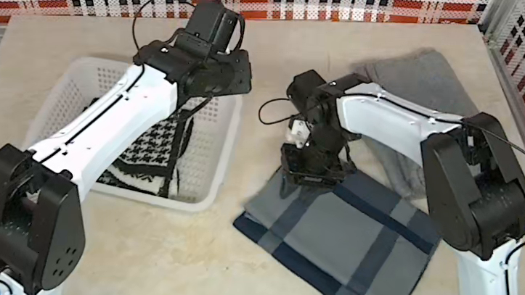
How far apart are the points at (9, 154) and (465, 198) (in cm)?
46.3
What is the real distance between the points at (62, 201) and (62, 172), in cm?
3.3
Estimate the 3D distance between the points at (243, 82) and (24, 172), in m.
0.363
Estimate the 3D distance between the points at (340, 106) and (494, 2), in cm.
71.7
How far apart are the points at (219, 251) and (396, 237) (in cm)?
29.8
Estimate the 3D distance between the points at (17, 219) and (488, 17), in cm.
113.3
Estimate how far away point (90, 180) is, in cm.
52.3
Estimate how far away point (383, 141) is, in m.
0.670
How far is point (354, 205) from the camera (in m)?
0.934
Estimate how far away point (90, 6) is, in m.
1.265
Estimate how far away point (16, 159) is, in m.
0.506
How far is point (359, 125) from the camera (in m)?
0.710
